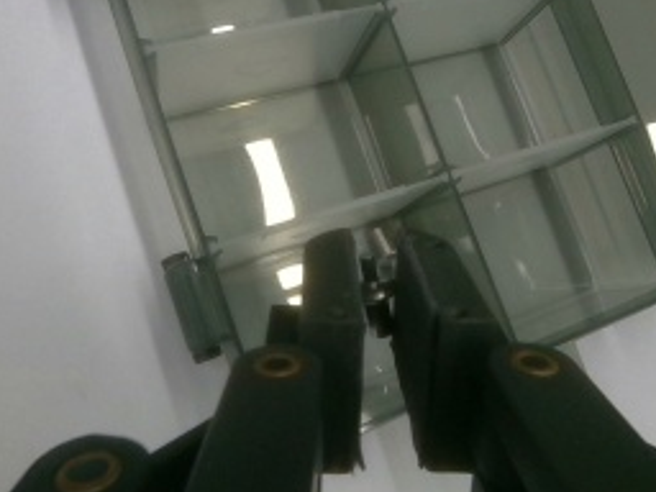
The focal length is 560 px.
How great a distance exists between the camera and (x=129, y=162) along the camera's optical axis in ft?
0.530

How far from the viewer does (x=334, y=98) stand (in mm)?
179

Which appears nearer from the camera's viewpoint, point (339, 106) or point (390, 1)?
point (390, 1)

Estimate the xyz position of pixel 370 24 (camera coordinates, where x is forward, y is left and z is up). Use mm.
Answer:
(149, -11, 60)

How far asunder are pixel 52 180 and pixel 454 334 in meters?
0.130

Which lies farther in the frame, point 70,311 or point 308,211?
point 308,211

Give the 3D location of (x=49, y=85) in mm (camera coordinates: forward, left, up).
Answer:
(159, 81, 46)

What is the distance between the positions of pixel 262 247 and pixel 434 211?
0.157 ft

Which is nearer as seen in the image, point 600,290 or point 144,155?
point 144,155

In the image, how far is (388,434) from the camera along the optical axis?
168 mm

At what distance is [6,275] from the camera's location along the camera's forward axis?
0.148 meters

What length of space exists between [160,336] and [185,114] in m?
0.066

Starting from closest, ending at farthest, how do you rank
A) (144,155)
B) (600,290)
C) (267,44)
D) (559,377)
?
(559,377) → (267,44) → (144,155) → (600,290)

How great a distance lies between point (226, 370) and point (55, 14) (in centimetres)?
11.7

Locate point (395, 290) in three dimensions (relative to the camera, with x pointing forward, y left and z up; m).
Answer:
(0.089, -0.011, -0.007)

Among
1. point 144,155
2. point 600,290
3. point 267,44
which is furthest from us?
point 600,290

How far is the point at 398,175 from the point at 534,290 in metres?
0.063

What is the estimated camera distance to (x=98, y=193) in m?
0.158

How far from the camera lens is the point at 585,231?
0.643 ft

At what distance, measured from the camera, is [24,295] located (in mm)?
149

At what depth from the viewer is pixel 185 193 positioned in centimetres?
12.5

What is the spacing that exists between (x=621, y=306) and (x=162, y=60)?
0.137 meters

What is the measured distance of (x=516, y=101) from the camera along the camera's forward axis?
0.651ft
